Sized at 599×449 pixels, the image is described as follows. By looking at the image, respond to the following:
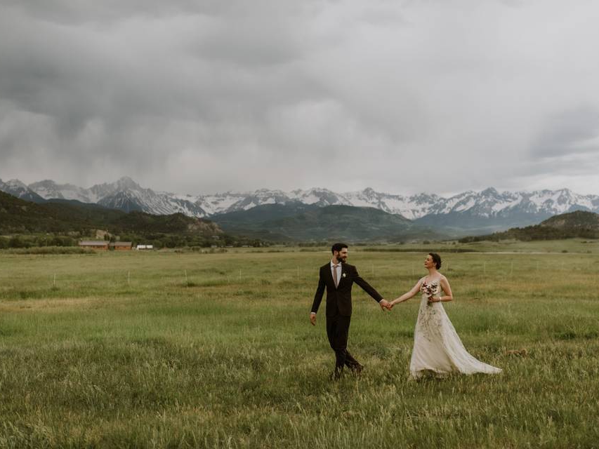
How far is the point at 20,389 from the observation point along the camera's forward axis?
9776 millimetres

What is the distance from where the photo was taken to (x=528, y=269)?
2570 inches

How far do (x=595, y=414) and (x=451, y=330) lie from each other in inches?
149

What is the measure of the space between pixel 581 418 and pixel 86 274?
62.8m

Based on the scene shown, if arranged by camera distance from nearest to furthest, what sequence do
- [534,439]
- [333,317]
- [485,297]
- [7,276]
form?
[534,439], [333,317], [485,297], [7,276]

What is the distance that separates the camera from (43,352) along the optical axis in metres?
13.9

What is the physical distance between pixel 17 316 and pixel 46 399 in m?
18.1

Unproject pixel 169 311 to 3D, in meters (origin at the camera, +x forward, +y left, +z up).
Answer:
(25.89, 7.12, -4.81)

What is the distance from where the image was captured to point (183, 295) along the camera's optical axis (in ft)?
119

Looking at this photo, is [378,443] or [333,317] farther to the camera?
[333,317]

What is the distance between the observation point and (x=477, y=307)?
24.3m

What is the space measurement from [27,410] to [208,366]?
4.26 m

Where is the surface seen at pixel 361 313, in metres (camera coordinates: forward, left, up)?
(22.93, -3.02, -4.35)

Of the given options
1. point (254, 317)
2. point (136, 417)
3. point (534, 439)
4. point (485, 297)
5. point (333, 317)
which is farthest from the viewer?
point (485, 297)

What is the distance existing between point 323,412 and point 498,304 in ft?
69.3

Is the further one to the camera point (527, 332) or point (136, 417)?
point (527, 332)

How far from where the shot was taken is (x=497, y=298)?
102 ft

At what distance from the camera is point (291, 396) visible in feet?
29.4

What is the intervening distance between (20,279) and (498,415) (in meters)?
56.0

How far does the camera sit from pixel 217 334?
57.6 feet

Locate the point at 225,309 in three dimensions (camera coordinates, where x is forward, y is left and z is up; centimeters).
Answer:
(2641, 417, -475)

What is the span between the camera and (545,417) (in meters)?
6.79
